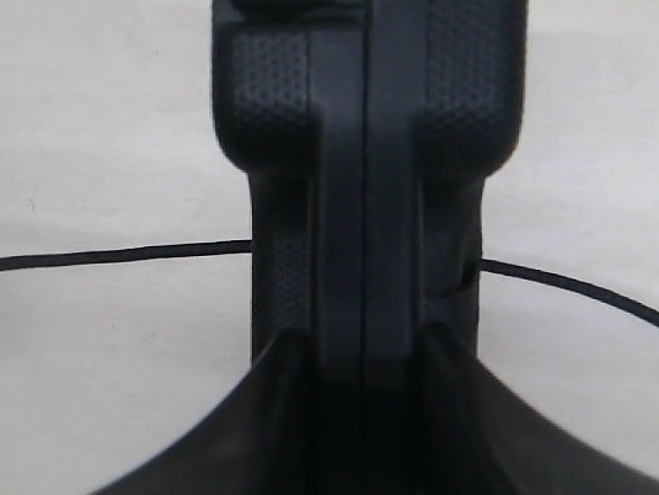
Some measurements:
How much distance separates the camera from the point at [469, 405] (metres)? 0.084 m.
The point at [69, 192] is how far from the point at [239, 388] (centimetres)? 28.7 cm.
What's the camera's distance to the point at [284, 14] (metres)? 0.105 m.
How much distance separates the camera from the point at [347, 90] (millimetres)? 103 mm.
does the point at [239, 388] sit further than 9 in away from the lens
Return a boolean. False
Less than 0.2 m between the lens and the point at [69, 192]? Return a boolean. False
